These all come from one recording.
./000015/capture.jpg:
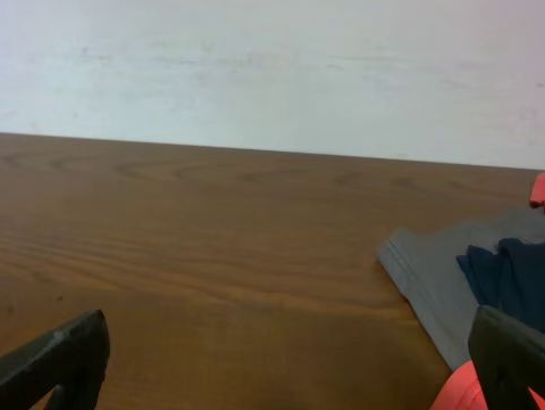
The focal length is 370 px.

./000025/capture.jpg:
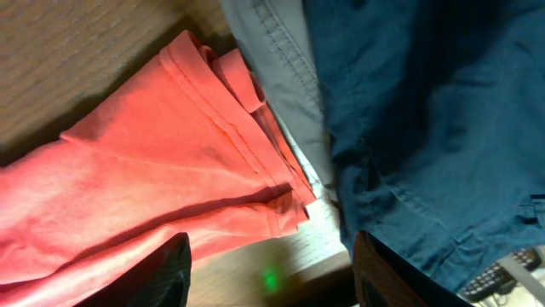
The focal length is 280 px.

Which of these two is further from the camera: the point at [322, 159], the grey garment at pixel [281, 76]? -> the point at [322, 159]
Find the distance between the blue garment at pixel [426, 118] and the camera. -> 141 mm
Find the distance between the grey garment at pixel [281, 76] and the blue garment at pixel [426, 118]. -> 79 mm
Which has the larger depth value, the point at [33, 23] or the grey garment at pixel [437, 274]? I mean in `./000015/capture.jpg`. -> the point at [33, 23]
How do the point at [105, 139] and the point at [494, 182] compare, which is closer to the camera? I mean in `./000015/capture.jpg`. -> the point at [494, 182]
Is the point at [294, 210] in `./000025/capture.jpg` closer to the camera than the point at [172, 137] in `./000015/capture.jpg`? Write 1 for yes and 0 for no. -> 1
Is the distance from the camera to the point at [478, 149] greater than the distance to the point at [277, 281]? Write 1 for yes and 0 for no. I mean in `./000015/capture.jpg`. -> 1
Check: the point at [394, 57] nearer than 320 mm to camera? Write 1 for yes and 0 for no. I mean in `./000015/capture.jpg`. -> 0
